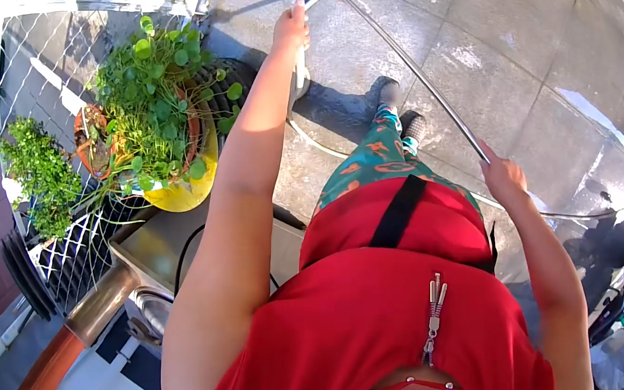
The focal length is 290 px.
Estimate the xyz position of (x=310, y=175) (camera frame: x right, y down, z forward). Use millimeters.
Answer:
(-8, -96, 1429)

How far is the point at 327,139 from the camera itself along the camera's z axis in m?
1.352

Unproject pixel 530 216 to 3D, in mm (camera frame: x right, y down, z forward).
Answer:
(354, 51, 374)

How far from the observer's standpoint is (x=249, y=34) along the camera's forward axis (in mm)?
1218

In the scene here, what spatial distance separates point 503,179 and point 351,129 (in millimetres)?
957

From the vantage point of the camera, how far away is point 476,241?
0.323m

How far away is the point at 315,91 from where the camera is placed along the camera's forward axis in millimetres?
1250

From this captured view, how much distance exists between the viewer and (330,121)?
51.52 inches

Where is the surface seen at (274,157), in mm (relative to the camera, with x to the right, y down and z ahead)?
(-55, -53, 416)

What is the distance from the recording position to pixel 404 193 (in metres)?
0.381

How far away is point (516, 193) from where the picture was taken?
406 mm

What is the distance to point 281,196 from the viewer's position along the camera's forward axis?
1.555 m

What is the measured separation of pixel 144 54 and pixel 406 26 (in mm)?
1037

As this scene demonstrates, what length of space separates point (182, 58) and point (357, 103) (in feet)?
2.662

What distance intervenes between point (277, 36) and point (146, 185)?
23.14 inches

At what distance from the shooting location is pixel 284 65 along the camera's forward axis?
0.407 metres
